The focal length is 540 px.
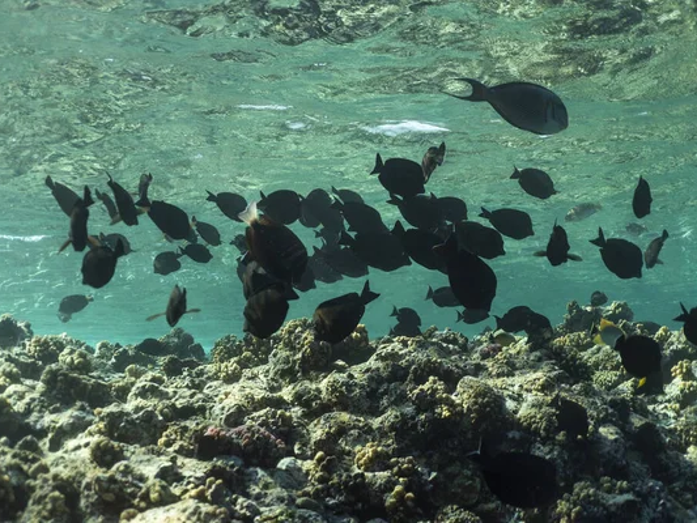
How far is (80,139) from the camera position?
1704cm

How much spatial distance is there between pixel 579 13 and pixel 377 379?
33.8 feet

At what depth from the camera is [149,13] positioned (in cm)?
1133

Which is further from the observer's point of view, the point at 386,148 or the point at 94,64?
the point at 386,148

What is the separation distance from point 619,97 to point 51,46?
1511cm

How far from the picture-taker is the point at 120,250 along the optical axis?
4.96 meters

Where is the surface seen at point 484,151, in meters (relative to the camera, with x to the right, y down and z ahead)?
(4.84, -3.93, 19.37)

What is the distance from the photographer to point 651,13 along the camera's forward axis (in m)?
12.1

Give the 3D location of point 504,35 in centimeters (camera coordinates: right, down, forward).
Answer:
(367, -532, 1285)

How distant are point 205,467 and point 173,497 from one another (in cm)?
48

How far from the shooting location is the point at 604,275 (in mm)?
43915

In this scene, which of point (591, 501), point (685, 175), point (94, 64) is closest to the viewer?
point (591, 501)

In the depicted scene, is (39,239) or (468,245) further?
(39,239)

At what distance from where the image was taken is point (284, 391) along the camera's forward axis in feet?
20.6

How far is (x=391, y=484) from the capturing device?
14.3 feet

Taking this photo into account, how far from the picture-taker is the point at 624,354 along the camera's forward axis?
4834mm

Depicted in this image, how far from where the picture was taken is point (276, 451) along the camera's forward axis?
4.67 meters

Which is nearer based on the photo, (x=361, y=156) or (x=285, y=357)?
(x=285, y=357)

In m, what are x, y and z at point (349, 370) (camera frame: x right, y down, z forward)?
(0.01, 1.23, 6.08)

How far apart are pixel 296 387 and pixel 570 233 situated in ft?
89.8

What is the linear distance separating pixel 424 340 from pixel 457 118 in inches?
434

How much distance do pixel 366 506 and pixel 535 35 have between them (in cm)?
1203

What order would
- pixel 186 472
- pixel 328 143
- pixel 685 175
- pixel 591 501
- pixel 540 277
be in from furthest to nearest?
pixel 540 277 → pixel 685 175 → pixel 328 143 → pixel 591 501 → pixel 186 472
